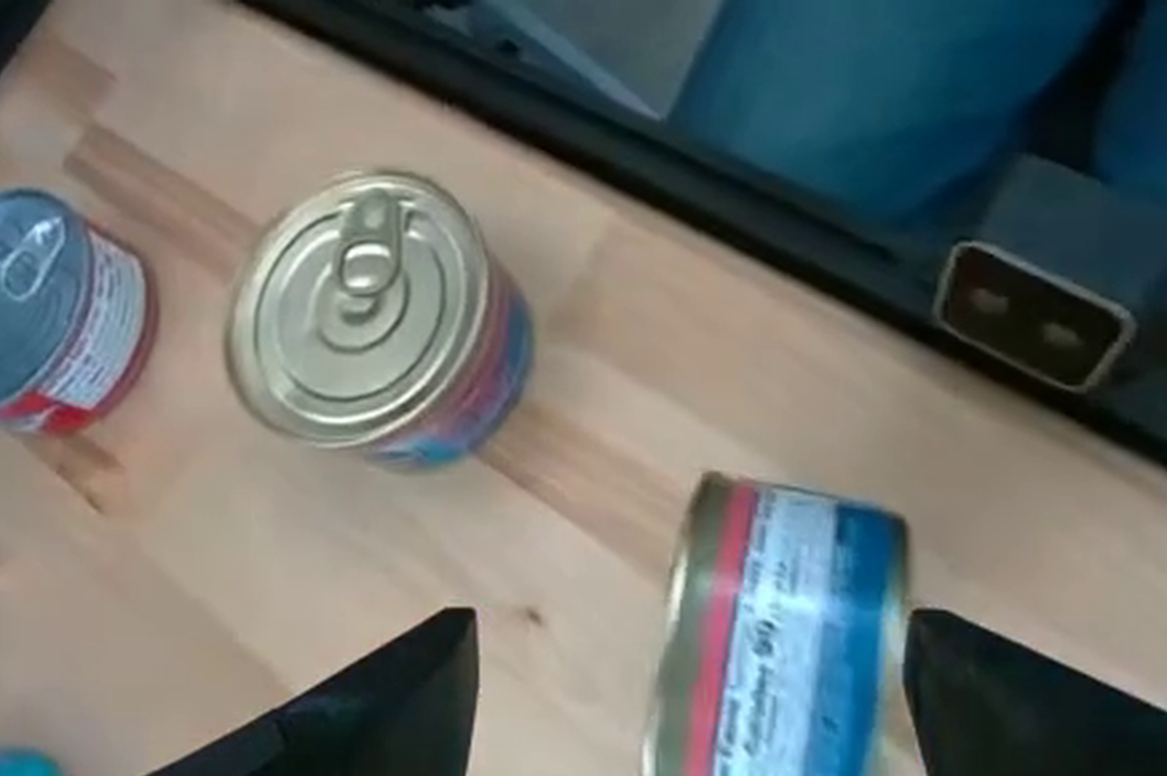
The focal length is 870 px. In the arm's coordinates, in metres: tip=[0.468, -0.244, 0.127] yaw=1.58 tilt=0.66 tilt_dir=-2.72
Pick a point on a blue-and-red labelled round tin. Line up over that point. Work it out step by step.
Blue-and-red labelled round tin: at (777, 667)
Spot straight below the gripper: (764, 660)
Gap right in the picture: about 0.002 m
Gap up in the picture: about -0.001 m
Picture right, in the arm's axes = (cos(yaw), sin(yaw)) = (cos(1.58), sin(1.58)) = (-0.009, 1.000)
Picture up, in the arm's axes = (-sin(yaw), cos(yaw)) = (-1.000, -0.009)
Move = gap right * picture right + gap up * picture up = 0.002 * (-0.009, 1.000) + (-0.001) * (-1.000, -0.009) = (0.001, 0.002) m
New position = tip + move = (0.468, -0.244) + (0.001, 0.002) = (0.469, -0.242) m
Distance to move = sqrt(0.001^2 + 0.002^2) = 0.002 m
Lined up before moving (within 0.02 m)? 0.002 < 0.02, so yes
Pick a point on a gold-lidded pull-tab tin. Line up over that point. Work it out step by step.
Gold-lidded pull-tab tin: at (381, 317)
Spot straight below the gripper: (764, 660)
Gap right in the picture: about -0.108 m
Gap up in the picture: about 0.098 m
Picture right, in the arm's axes = (cos(yaw), sin(yaw)) = (cos(1.58), sin(1.58)) = (-0.009, 1.000)
Picture up, in the arm's axes = (-sin(yaw), cos(yaw)) = (-1.000, -0.009)
Move = gap right * picture right + gap up * picture up = -0.108 * (-0.009, 1.000) + 0.098 * (-1.000, -0.009) = (-0.097, -0.109) m
New position = tip + move = (0.468, -0.244) + (-0.097, -0.109) = (0.371, -0.353) m
Distance to move = sqrt((-0.097)^2 + (-0.109)^2) = 0.146 m
Lined up before moving (within 0.02 m)? 0.146 >= 0.02, so no
